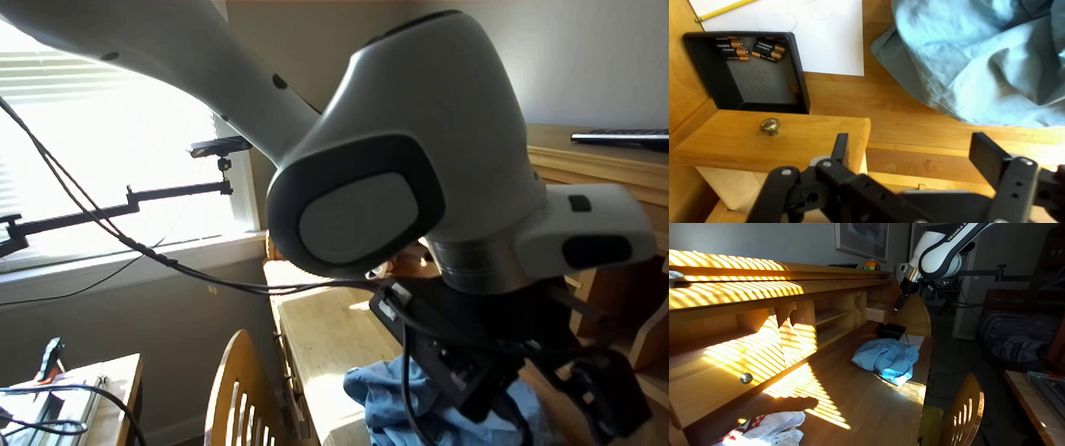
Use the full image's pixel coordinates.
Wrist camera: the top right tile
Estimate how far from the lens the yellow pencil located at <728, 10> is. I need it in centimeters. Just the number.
36.0
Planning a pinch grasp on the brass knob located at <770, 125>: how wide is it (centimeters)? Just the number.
1.9
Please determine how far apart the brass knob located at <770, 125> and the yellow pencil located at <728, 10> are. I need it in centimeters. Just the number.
23.8
